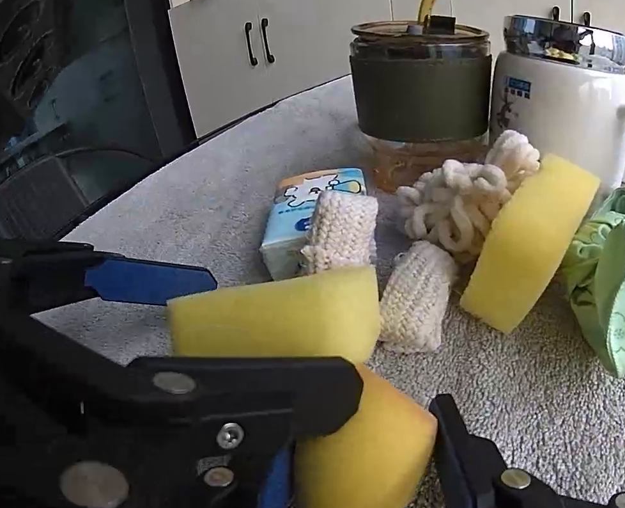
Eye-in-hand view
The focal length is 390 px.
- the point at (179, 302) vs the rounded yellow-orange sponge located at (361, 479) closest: the rounded yellow-orange sponge located at (361, 479)
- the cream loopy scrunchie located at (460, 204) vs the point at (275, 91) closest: the cream loopy scrunchie located at (460, 204)
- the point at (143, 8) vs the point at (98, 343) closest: the point at (98, 343)
